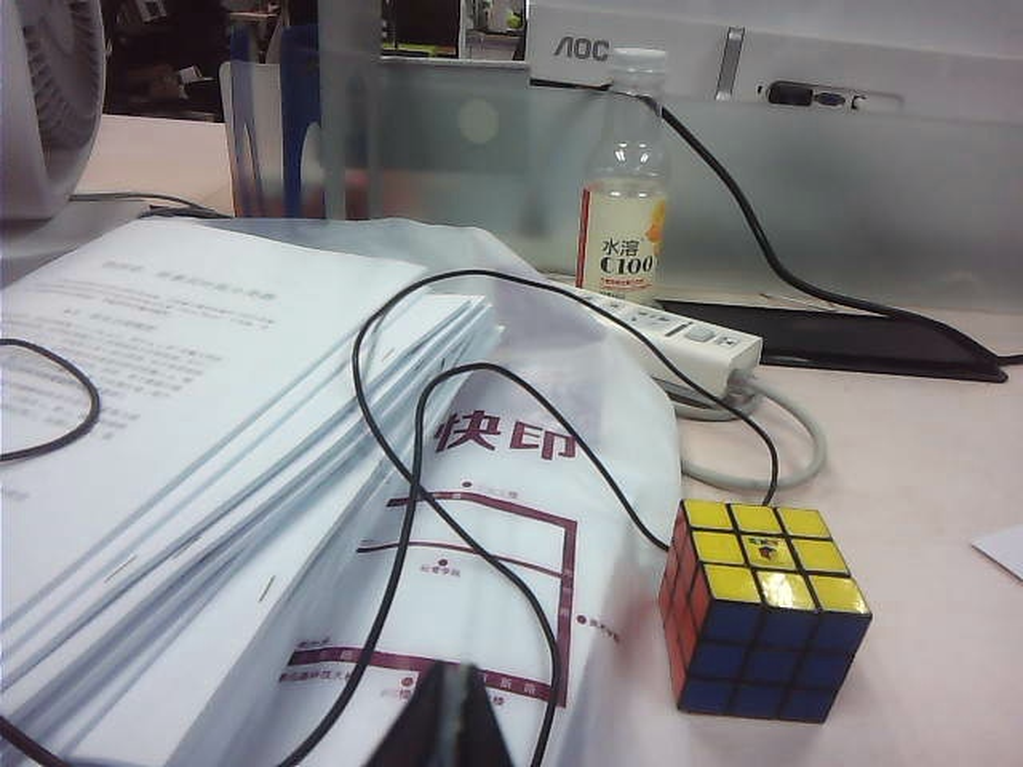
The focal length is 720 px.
I'm curious how wide the cube is.
A. 8 centimeters B. 18 centimeters C. 4 centimeters
A
Could you estimate how far the cube is from the camera?
A. 14 centimeters B. 25 centimeters
B
